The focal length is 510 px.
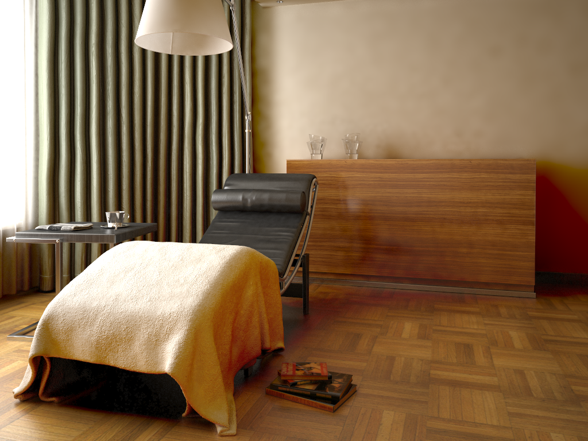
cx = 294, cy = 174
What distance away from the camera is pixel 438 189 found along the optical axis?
3414mm

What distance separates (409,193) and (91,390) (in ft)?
7.56

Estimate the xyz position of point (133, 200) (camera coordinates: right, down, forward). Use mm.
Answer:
(-1148, 181, 3629)

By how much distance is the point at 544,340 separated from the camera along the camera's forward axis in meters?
2.46

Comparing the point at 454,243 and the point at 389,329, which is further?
the point at 454,243

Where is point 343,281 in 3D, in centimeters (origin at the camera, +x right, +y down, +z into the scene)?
(35, 76, 362)

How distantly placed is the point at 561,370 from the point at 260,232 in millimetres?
1588

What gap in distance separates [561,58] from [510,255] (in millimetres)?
1465

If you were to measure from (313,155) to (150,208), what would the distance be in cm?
125

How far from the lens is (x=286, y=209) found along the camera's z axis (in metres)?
2.93

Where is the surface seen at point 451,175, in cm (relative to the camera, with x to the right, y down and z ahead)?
(105, 0, 339)

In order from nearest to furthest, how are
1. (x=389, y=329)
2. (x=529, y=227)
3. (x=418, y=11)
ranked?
(x=389, y=329) < (x=529, y=227) < (x=418, y=11)

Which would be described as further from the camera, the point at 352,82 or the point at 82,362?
the point at 352,82

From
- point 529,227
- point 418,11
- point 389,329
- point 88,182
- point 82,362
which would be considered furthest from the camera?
point 418,11

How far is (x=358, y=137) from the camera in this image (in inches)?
146

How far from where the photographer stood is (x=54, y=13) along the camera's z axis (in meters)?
3.34

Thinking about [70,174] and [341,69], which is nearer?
[70,174]

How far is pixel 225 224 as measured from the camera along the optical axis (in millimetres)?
2994

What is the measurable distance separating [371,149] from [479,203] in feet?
3.16

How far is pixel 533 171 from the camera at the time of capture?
10.7ft

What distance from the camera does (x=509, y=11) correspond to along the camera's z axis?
369 cm

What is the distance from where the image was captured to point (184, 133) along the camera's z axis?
3.84 m

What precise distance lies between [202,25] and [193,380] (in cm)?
143
